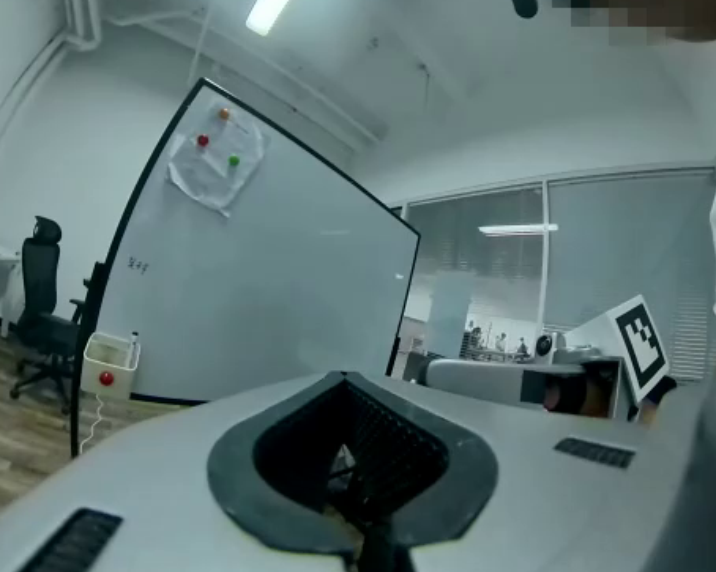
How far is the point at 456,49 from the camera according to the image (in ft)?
4.957

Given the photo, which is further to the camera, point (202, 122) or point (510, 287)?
point (510, 287)

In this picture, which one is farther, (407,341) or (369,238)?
(407,341)

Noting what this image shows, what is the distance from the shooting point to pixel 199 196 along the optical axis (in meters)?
0.523

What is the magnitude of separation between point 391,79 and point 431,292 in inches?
90.68

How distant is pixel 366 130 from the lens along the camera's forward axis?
104.92 inches

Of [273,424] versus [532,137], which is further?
[532,137]

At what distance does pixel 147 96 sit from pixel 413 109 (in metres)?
2.980

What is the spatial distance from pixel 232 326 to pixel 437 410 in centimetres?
69.1

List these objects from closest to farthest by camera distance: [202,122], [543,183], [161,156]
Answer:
[161,156] < [202,122] < [543,183]

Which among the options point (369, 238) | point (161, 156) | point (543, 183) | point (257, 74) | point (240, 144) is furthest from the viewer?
point (257, 74)

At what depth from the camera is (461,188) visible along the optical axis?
6.153 ft

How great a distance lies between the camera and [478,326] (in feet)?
5.276

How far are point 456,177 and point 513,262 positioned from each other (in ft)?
3.069

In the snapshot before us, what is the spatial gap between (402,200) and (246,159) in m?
1.962

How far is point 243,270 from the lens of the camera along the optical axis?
64.6cm

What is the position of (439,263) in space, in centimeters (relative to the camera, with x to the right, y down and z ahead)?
(67.7, -17.5, 193.4)

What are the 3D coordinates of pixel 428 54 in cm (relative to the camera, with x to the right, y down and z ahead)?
(70.9, -213.6, 158.7)

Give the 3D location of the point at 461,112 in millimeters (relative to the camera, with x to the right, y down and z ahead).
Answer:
(1108, -1757, 1989)

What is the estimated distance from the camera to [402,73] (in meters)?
1.926

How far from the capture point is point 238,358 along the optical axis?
2.181 ft

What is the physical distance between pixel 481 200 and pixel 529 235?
1.617ft

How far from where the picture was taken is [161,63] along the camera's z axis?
137.1cm
